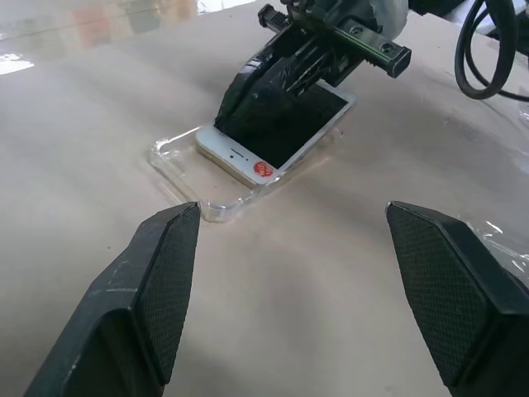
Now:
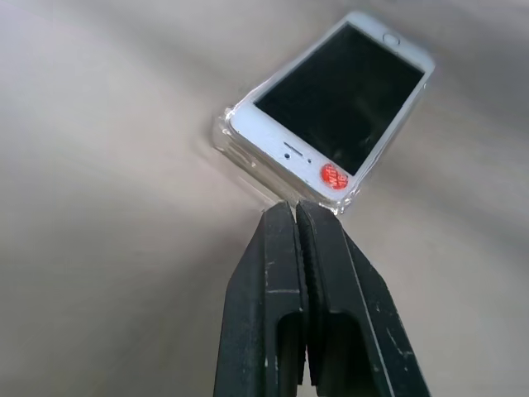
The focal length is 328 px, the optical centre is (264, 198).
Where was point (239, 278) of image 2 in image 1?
on the gripper
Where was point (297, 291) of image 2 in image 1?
on the gripper
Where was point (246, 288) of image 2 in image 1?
on the gripper
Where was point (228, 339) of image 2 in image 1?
on the gripper
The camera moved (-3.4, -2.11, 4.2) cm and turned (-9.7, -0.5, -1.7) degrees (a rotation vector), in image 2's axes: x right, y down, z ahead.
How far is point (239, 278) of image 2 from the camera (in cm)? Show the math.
In image 1: it moves with the camera, so can't triangulate
Estimated depth ≈ 6.7 cm
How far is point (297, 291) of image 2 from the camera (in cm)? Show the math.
In image 1: it moves with the camera, so can't triangulate
Estimated depth ≈ 6.0 cm
